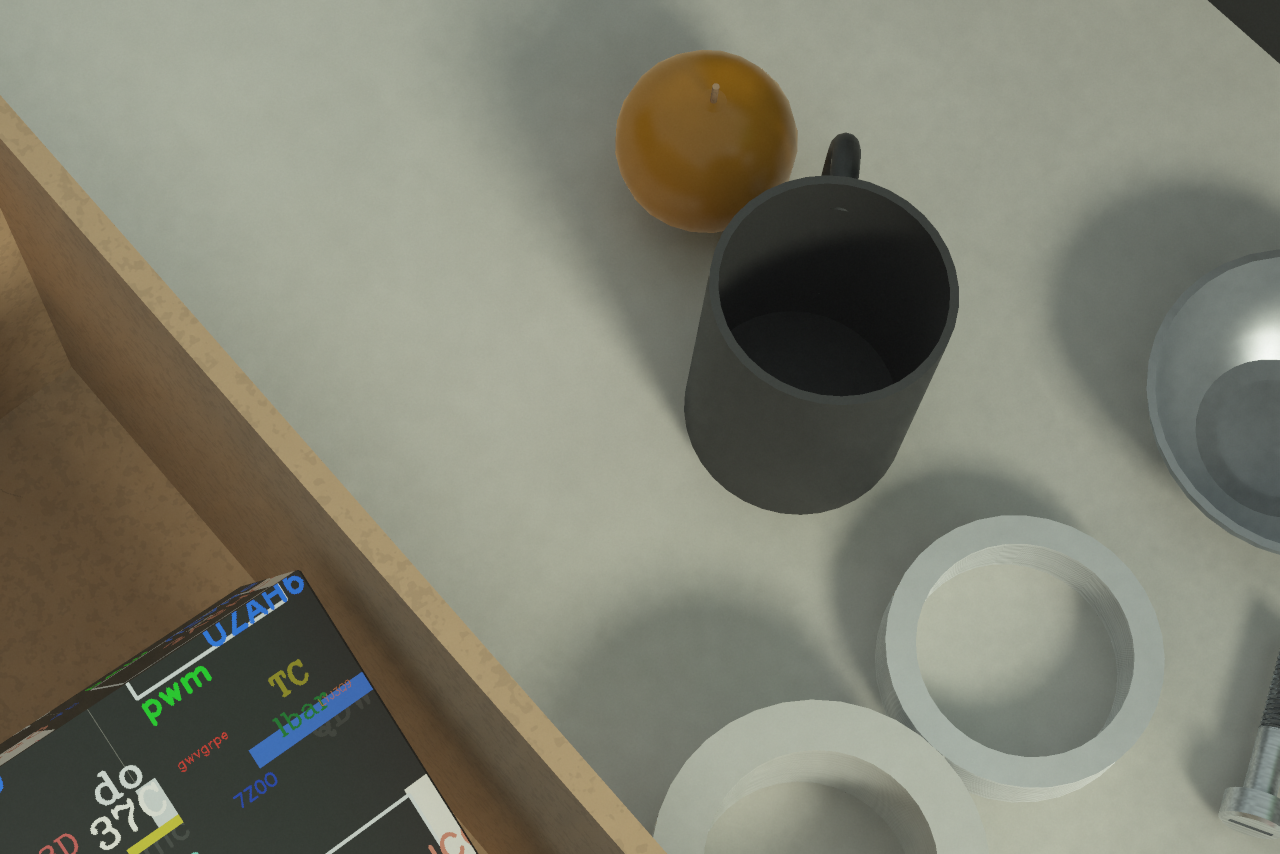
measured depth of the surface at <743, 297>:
83.3 cm
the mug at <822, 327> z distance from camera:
85.9 cm
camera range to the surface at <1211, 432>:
85.3 cm
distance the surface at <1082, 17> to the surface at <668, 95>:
19.3 cm
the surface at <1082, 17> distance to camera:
91.8 cm
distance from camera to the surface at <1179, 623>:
83.0 cm
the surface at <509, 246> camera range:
86.8 cm
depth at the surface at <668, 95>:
82.8 cm
